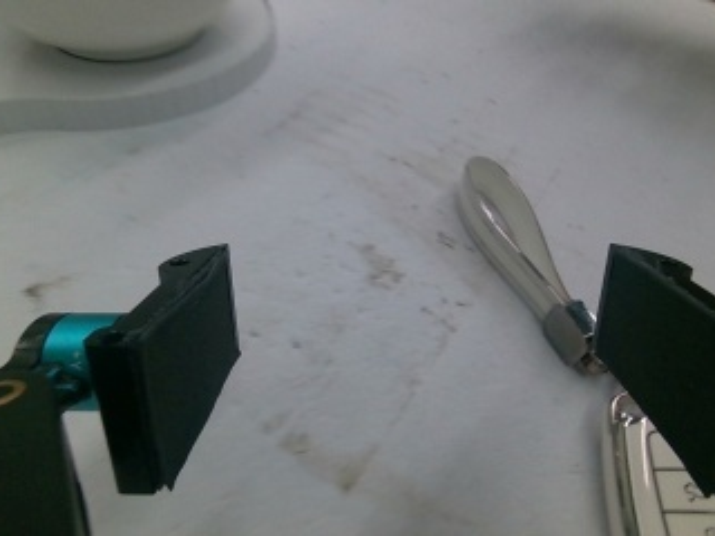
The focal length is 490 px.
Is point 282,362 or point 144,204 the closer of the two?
point 282,362

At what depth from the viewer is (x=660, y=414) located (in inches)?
3.34

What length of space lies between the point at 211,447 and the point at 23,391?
79mm

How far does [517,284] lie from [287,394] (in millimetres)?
90

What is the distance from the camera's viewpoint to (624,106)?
0.273 meters

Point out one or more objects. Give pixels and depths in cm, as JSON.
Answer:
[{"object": "fob", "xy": [671, 485], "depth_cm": 12.9}]

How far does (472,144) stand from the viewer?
23.7cm

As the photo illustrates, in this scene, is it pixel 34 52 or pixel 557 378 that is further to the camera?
pixel 34 52

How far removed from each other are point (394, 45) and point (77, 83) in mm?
174

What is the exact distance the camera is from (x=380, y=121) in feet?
0.796

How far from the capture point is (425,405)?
0.491 feet

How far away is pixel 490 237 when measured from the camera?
0.599 ft

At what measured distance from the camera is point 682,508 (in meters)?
0.127

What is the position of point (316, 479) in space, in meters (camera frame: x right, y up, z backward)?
(-0.011, -0.058, -0.134)

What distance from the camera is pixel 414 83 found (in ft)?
0.879

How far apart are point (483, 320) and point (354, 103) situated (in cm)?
13.8

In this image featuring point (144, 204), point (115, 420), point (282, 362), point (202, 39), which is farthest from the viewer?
point (202, 39)

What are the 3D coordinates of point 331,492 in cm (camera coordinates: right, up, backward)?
(-0.7, -6.1, -13.2)
